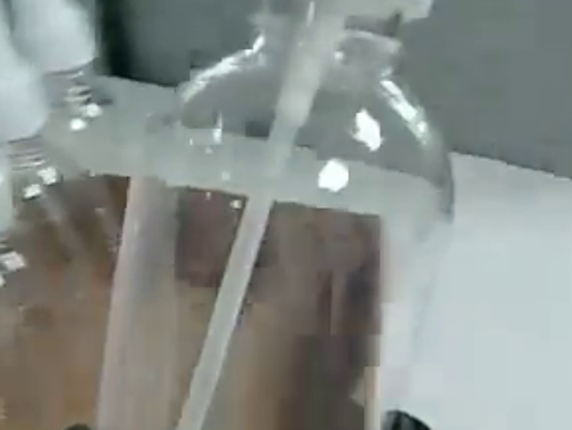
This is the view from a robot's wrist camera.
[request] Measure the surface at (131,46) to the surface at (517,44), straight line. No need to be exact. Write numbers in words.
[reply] twenty-four centimetres
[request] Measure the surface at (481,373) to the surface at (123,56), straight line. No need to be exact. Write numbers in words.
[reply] thirty-two centimetres
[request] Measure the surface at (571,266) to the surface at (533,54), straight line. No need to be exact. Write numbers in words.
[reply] twelve centimetres
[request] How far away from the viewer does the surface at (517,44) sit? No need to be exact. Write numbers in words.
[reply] fifty centimetres
